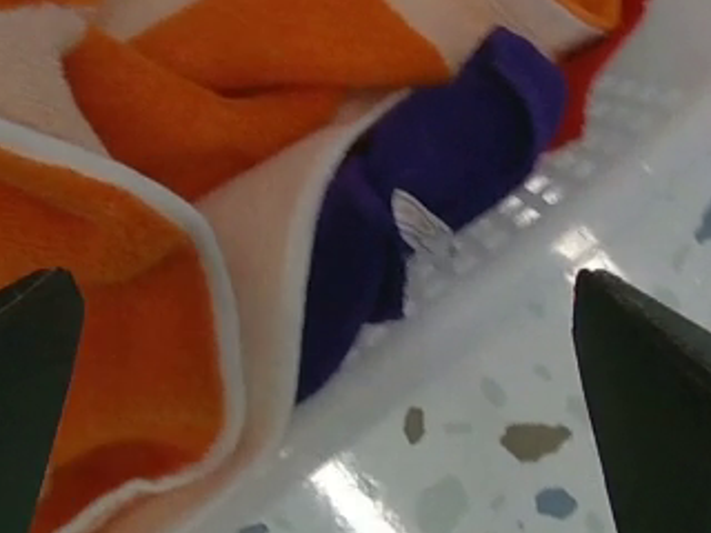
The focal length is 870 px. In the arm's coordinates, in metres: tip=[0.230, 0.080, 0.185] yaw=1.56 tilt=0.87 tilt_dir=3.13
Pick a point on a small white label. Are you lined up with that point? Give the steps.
Small white label: pixel (427, 232)
Spot straight below the gripper: (329, 260)
Error right in the image: about 0.024 m
Error up in the image: about 0.006 m
Image right, in the arm's axes = (cos(yaw), sin(yaw)) = (cos(1.56), sin(1.56)) = (0.011, 1.000)
Image up, in the arm's axes = (-sin(yaw), cos(yaw)) = (-1.000, 0.011)
Move = error right * image right + error up * image up = 0.024 * (0.011, 1.000) + 0.006 * (-1.000, 0.011) = (-0.006, 0.024) m
New position = tip + move = (0.230, 0.080) + (-0.006, 0.024) = (0.224, 0.104) m
Length of the move = sqrt((-0.006)^2 + 0.024^2) = 0.025 m
Lined up (within 0.02 m)? 0.025 >= 0.02, so no
